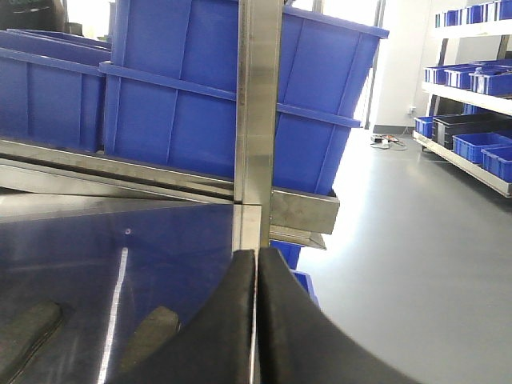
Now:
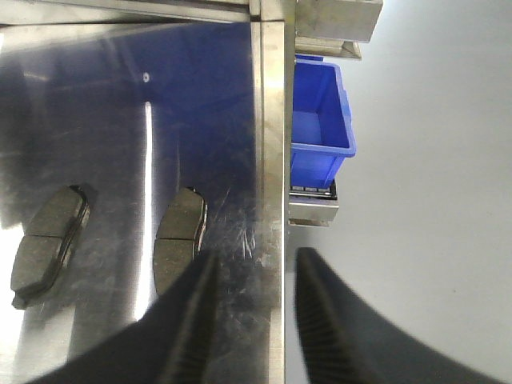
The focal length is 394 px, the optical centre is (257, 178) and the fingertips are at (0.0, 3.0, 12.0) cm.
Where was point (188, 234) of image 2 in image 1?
[159, 342]
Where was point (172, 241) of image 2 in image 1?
[142, 347]
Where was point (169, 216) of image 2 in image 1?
[143, 327]
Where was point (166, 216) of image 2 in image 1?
[140, 327]
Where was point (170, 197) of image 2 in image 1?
[144, 316]
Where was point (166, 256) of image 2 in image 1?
[134, 359]
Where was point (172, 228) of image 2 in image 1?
[145, 337]
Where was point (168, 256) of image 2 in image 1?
[136, 359]
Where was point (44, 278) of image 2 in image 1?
out of view
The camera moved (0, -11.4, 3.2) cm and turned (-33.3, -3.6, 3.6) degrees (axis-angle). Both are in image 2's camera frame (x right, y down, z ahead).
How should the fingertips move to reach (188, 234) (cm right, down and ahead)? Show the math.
In image 1: (159, 342)
Lens distortion: small
Corrected for the turn = (159, 342) rotated by (33.3, 3.6, -3.6) degrees = (193, 108)
Shift in y = 108 − 234 = -126 px
Pixels from centre = 108 − 178 = -70 px
Depth = (focal length × move down − pixels from centre × move ahead) ÷ shift = (394 × (-11.4) − (-70) × 3.2) ÷ (-126) = (-4491.6 − (-224)) ÷ (-126) = -4267.6 ÷ (-126) = 33.9 cm
Right of the camera = (x − centre x) × depth ÷ focal length = (188 − 257) × 33.9 ÷ 394 = -5.9 cm
Down from the camera = (y − centre y) × depth ÷ focal length = (234 − 178) × 33.9 ÷ 394 = 4.8 cm
Offset = (right, down, depth) − fingertips = (-5.9, 4.8, 33.9) − (0.0, 3.0, 12.0) = (-5.9, 1.8, 21.9) cm
Between the fingers? no
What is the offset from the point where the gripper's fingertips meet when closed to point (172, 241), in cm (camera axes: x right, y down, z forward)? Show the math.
In image 1: (142, 347)
Lens distortion: small
Corrected for the turn = (142, 347) rotated by (33.3, 3.6, -3.6) degrees = (179, 113)
Shift in y = 113 − 241 = -128 px
Pixels from centre = 113 − 178 = -65 px
Depth = (focal length × move down − pixels from centre × move ahead) ÷ shift = (394 × (-11.4) − (-65) × 3.2) ÷ (-128) = (-4491.6 − (-208)) ÷ (-128) = -4283.6 ÷ (-128) = 33.5 cm
Right of the camera = (x − centre x) × depth ÷ focal length = (172 − 257) × 33.5 ÷ 394 = -7.2 cm
Down from the camera = (y − centre y) × depth ÷ focal length = (241 − 178) × 33.5 ÷ 394 = 5.4 cm
Offset = (right, down, depth) − fingertips = (-7.2, 5.4, 33.5) − (0.0, 3.0, 12.0) = (-7.2, 2.4, 21.5) cm
Between the fingers? no
